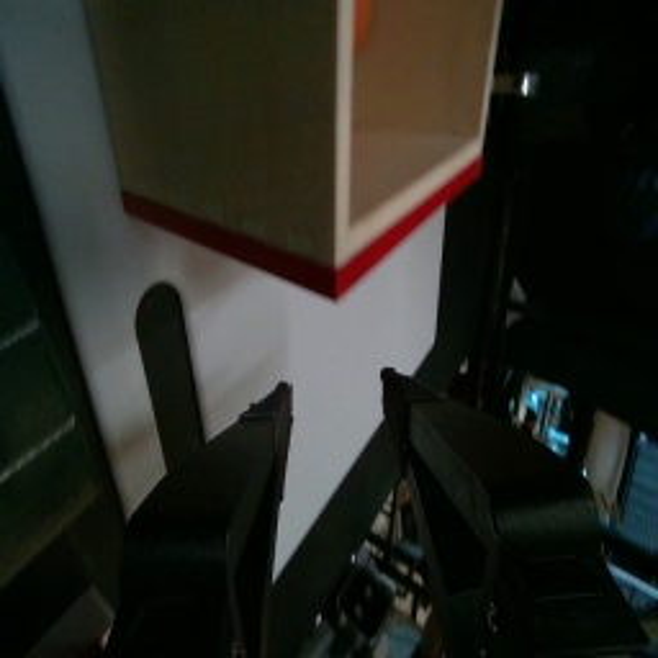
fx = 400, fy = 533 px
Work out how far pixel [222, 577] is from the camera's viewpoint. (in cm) About 6.9 cm from the camera.
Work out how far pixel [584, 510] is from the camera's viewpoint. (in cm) About 7.2 cm from the camera.
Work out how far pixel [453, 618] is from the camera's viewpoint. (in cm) About 9.9 cm from the camera.
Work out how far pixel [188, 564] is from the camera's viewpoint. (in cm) About 6.9 cm from the camera.
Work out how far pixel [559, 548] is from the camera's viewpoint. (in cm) About 7.1 cm from the camera.
